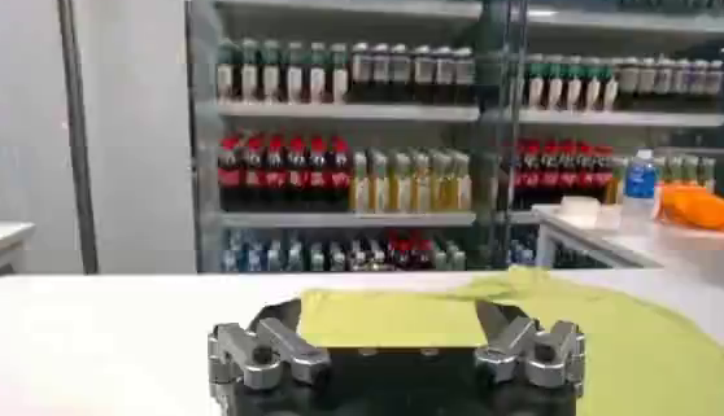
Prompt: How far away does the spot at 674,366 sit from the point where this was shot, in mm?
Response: 471

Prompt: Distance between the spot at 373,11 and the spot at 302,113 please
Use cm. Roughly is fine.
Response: 42

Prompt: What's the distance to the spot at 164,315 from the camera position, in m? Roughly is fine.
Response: 0.58

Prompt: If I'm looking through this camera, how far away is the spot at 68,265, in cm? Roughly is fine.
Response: 194

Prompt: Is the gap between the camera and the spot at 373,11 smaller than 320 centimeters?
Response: yes

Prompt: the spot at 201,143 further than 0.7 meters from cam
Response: yes

